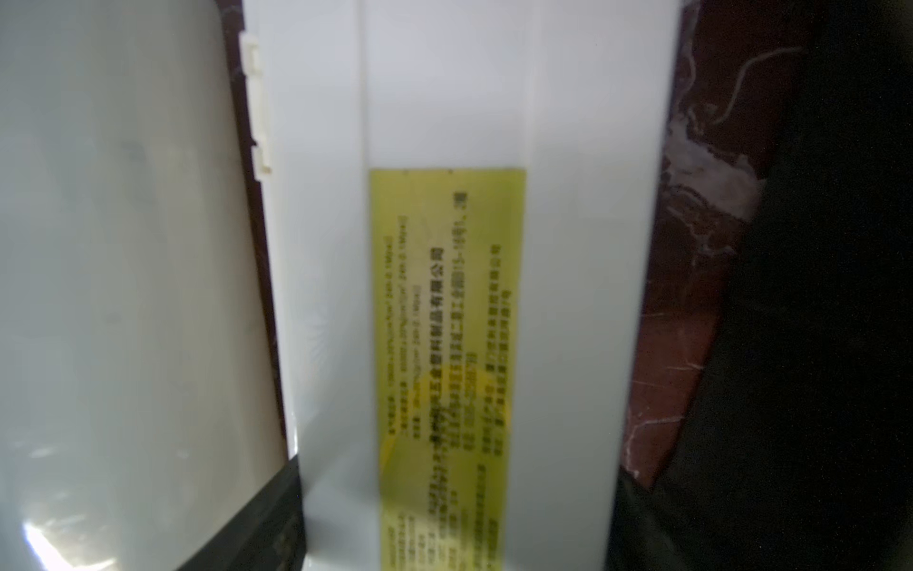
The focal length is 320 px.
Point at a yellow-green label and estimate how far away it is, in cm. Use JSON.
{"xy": [445, 217], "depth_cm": 5.8}
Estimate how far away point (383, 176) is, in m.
0.059
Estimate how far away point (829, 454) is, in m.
0.088
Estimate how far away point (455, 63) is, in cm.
5.4
